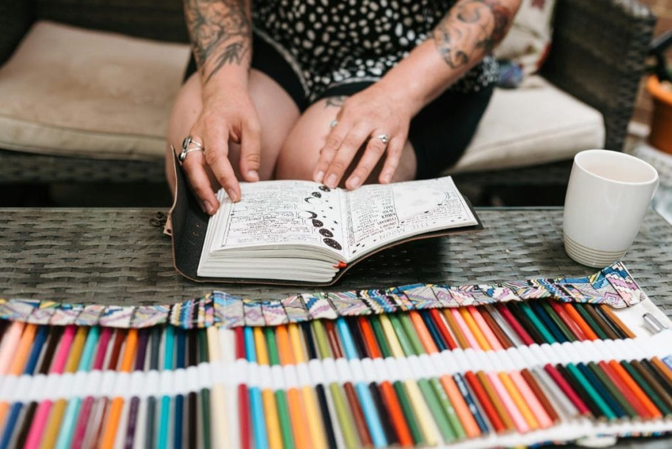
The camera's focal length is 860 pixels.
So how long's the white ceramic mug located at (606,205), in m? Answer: 0.119
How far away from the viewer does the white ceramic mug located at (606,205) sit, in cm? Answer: 84.7
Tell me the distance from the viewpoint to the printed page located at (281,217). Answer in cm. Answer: 85.6
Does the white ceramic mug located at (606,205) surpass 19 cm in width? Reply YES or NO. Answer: NO
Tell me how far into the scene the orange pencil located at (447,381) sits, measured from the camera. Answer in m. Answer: 0.719
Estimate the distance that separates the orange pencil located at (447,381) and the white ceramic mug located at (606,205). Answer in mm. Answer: 263
